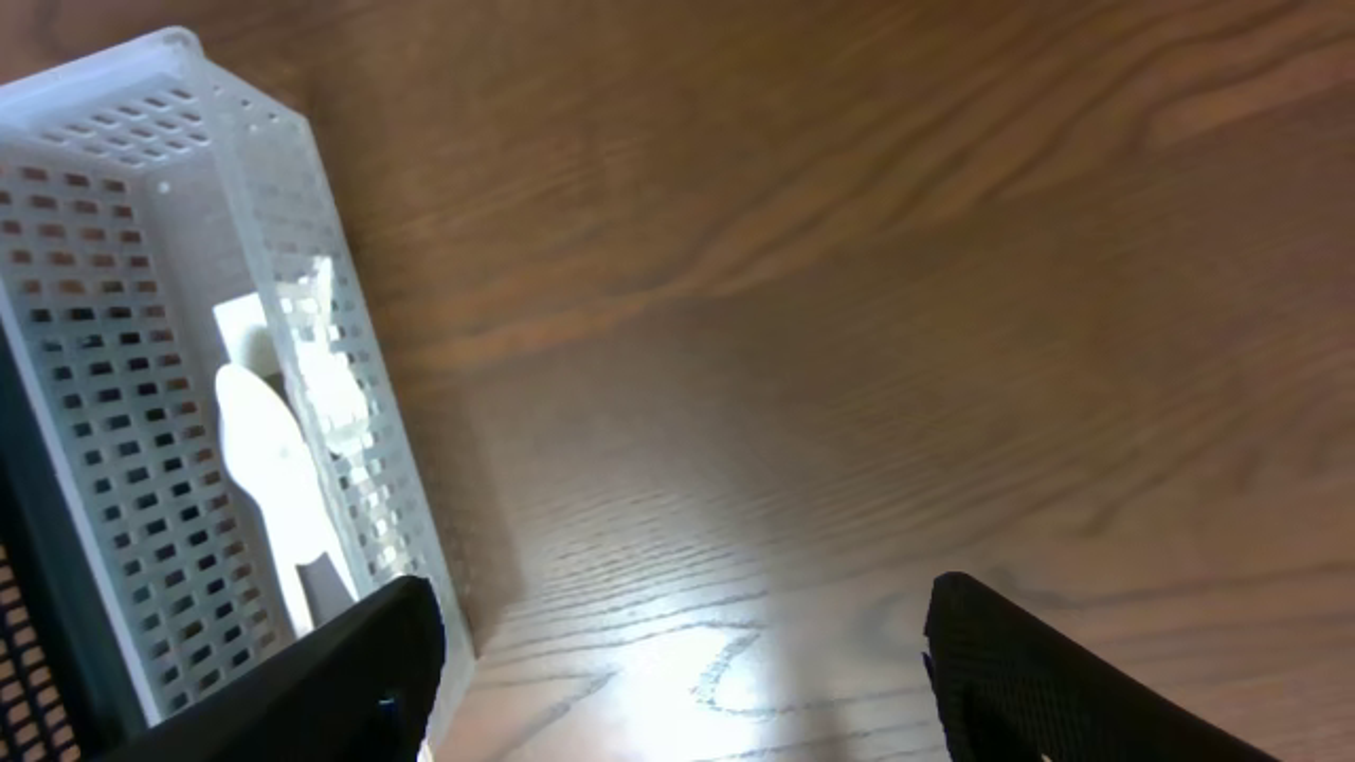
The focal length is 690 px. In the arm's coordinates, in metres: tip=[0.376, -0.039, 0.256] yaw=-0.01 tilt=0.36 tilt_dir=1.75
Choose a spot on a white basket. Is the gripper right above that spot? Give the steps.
White basket: at (166, 202)
Spot straight below the gripper: (709, 405)
Gap right in the image ≈ -0.297 m
Gap up in the image ≈ 0.107 m
Image right, in the arm's axes = (cos(yaw), sin(yaw)) = (cos(-0.01), sin(-0.01)) = (1.000, -0.010)
Image up, in the arm's axes = (-sin(yaw), cos(yaw)) = (0.010, 1.000)
Move = gap right × image right + gap up × image up = -0.297 × (1.000, -0.010) + 0.107 × (0.010, 1.000) = (-0.296, 0.110) m
New position = tip + move = (0.376, -0.039) + (-0.296, 0.110) = (0.080, 0.071) m
Length of the move = √((-0.296)² + 0.110²) = 0.316 m
Lined up (within 0.02 m)? 0.316 ≥ 0.02, so no
